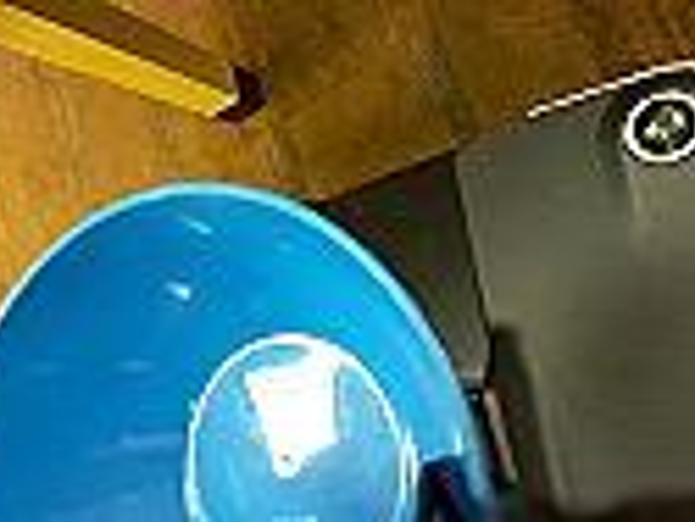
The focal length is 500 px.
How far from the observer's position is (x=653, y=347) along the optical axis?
14.39 inches

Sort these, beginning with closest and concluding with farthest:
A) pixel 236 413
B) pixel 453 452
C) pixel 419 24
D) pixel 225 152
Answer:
pixel 453 452
pixel 236 413
pixel 419 24
pixel 225 152

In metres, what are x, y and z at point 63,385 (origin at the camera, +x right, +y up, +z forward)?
(-0.096, -0.043, 0.178)

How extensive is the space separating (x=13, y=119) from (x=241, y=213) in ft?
5.264

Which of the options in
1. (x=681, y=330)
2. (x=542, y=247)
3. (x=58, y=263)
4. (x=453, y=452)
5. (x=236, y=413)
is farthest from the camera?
(x=542, y=247)

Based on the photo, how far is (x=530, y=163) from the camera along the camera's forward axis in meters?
0.428

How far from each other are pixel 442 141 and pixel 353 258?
665 mm

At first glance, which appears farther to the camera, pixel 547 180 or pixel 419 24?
pixel 419 24

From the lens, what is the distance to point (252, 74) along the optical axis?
965 millimetres

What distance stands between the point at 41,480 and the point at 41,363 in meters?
0.038

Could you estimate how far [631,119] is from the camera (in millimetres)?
377

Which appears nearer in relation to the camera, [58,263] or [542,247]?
[58,263]

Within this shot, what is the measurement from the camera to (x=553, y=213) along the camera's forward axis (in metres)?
0.414

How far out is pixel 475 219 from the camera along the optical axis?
1.481 ft

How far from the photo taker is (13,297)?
0.540ft

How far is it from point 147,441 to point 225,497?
35 mm

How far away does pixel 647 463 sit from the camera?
35.9 cm

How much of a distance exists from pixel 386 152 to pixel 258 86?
1.024 ft

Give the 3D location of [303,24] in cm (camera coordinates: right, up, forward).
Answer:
(-7.8, 42.2, 90.1)

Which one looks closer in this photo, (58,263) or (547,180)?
(58,263)

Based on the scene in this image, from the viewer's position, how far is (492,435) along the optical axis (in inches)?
15.69

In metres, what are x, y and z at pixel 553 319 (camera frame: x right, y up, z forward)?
(0.170, -0.048, 0.405)

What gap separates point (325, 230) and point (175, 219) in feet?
0.175
